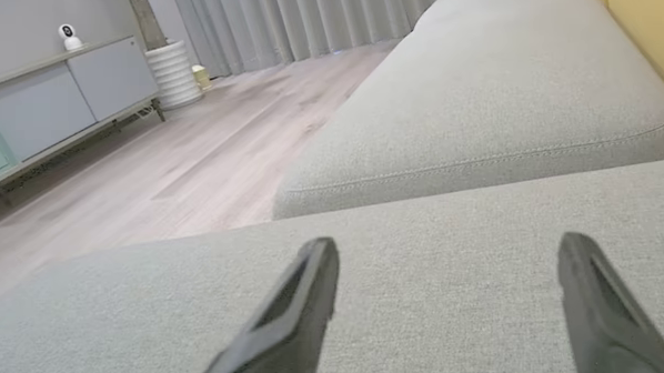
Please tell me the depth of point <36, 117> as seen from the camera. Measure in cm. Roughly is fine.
The depth is 264 cm.
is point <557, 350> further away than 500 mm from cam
No
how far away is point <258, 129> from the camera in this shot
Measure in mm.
Looks like 2572 mm.
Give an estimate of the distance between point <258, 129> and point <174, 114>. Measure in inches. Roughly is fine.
Best guess: 44 in.
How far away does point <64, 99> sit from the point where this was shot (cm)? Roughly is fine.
Roughly 280 cm.
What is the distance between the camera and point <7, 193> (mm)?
Approximately 2704 mm.
